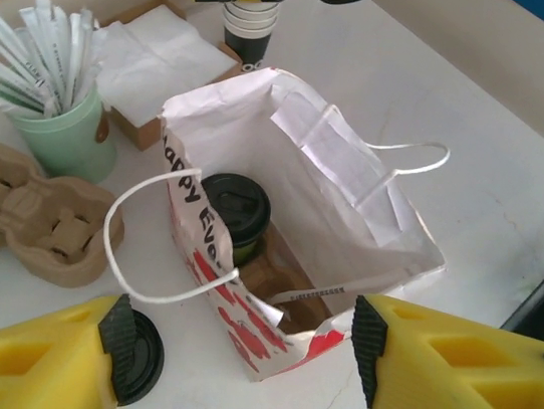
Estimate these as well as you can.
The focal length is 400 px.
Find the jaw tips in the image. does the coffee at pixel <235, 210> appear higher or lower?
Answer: Higher
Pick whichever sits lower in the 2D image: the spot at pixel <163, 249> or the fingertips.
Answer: The fingertips
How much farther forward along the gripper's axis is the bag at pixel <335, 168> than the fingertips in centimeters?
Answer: About 23.4 cm
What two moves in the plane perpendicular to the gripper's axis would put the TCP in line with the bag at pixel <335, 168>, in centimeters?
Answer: Right: 8.2 cm, then down: 7.4 cm
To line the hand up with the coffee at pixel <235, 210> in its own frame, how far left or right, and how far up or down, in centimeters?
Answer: Left: 0.4 cm, then down: 14.8 cm
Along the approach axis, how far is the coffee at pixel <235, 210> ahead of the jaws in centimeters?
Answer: About 28.5 cm
